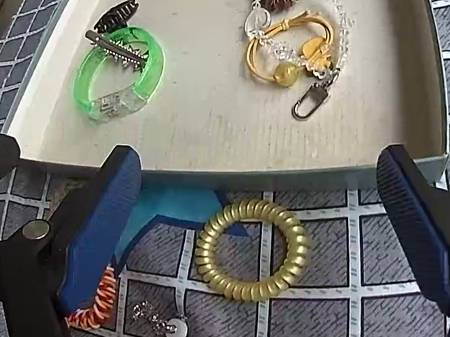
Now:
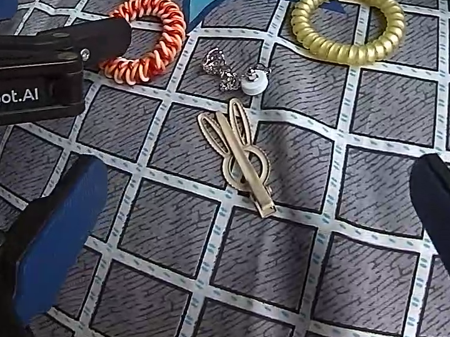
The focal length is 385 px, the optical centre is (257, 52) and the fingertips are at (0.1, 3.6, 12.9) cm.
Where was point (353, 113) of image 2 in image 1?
out of view
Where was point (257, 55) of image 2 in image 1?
[173, 302]
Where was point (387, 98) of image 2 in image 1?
[298, 326]
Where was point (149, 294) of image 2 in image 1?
out of view
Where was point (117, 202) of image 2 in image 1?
out of view
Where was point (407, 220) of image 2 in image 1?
out of view
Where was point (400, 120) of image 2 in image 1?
out of view
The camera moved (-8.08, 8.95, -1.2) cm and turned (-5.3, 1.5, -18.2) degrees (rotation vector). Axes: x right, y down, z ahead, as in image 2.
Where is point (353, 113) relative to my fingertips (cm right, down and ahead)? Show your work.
In image 1: out of view, so can't triangulate
Estimated depth ≈ 16.2 cm
Right of the camera ≈ 4.2 cm
Down from the camera ≈ 2.7 cm
Offset = (right, down, depth) - fingertips = (4.2, 2.7, 16.2) - (0.1, 3.6, 12.9) = (4.1, -0.9, 3.3) cm
Between the fingers? no
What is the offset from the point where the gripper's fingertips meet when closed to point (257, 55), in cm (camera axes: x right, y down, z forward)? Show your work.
In image 1: (173, 302)
Lens distortion: too large to triangulate
Estimated depth ≈ 18.2 cm
Right of the camera = (x - centre x) × depth / focal length = (257 - 257) × 18.2 / 385 = 0.0 cm
Down from the camera = (y - centre y) × depth / focal length = (55 - 52) × 18.2 / 385 = 0.1 cm
Offset = (right, down, depth) - fingertips = (0.0, 0.1, 18.2) - (0.1, 3.6, 12.9) = (-0.1, -3.5, 5.3) cm
Between the fingers? no
